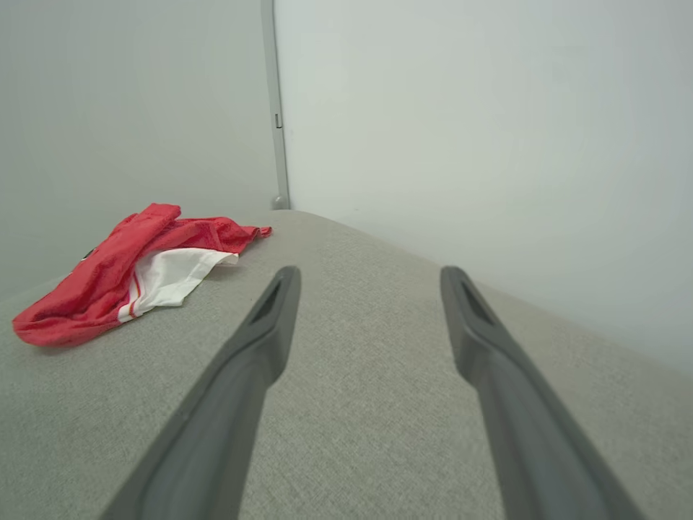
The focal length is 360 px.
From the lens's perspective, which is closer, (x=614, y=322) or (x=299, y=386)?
(x=299, y=386)

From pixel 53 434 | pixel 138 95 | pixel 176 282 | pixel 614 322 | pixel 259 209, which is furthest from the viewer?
pixel 259 209

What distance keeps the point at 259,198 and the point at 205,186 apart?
156 mm

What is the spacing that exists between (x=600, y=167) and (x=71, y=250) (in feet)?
3.04

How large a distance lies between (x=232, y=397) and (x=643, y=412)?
0.35m

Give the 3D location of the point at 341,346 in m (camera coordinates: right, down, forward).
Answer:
(-0.004, 0.081, 0.333)

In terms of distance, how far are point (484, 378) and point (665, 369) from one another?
397 mm

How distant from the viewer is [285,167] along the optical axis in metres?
0.99

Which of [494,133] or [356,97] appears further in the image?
[356,97]

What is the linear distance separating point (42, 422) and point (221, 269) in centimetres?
22.6

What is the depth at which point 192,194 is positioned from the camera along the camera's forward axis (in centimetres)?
83.9

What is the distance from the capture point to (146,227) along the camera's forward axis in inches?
15.98

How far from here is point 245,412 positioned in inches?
2.68

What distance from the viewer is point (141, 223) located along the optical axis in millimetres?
416

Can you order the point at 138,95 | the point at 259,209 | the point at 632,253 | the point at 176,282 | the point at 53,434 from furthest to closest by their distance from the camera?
the point at 259,209, the point at 138,95, the point at 632,253, the point at 176,282, the point at 53,434

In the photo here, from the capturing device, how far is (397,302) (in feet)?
1.30

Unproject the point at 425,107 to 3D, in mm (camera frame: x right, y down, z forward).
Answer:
(140, -273, 614)

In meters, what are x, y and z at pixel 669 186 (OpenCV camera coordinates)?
(0.400, -0.091, 0.401)

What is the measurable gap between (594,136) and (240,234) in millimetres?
494

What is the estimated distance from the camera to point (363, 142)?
0.75 m

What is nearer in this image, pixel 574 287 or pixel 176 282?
pixel 176 282

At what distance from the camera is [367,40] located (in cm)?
65.7

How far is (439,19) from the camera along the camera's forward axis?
54.5 centimetres
